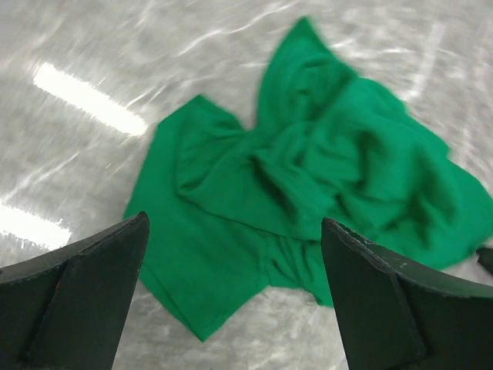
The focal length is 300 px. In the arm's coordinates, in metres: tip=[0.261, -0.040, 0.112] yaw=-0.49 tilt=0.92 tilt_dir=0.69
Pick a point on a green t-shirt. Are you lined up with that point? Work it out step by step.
Green t-shirt: at (235, 200)
Going straight down, the gripper lands at: (181, 202)
Error right in the image ~ 0.043 m
Error up in the image ~ 0.002 m
Image right, in the arm's axes = (cos(yaw), sin(yaw)) = (cos(-0.49), sin(-0.49)) = (0.882, -0.471)
Image up, in the arm's axes = (-sin(yaw), cos(yaw)) = (0.471, 0.882)
Move = error right * image right + error up * image up = 0.043 * (0.882, -0.471) + 0.002 * (0.471, 0.882) = (0.039, -0.018) m
Goal = tip + move = (0.261, -0.040) + (0.039, -0.018) = (0.300, -0.058) m
Distance to move = sqrt(0.039**2 + (-0.018)**2) = 0.043 m
Lined up (within 0.02 m)? 0.043 >= 0.02, so no
